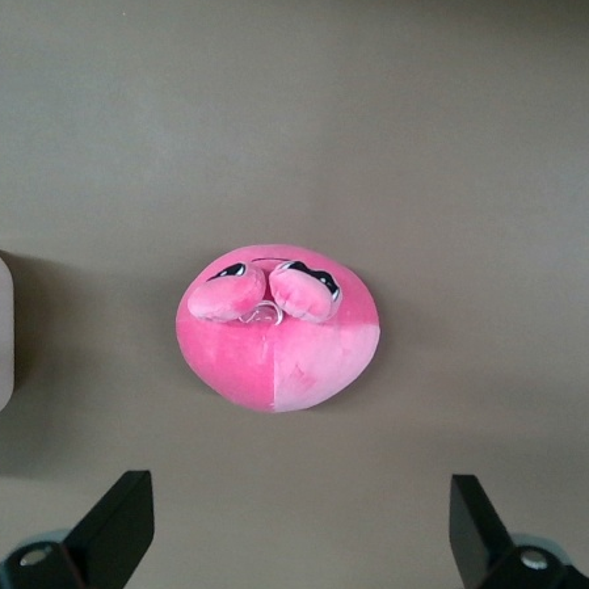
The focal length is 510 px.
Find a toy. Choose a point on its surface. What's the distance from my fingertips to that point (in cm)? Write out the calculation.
Where the fingertips would meet: pixel (306, 487), depth ≈ 16.4 cm
Toy: pixel (277, 320), depth ≈ 41.1 cm
Forward = object depth − fingertip depth = 41.1 − 16.4 = 24.7 cm
Right of the fingertips ≈ -4.0 cm
Down from the fingertips ≈ -4.5 cm
Straight-line distance = √(forward² + right² + down²) = √(24.7² + (-4.0)² + (-4.5)²) = 25.4 cm
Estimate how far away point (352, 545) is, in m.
0.576
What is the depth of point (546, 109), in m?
0.518
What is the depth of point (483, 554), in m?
0.116
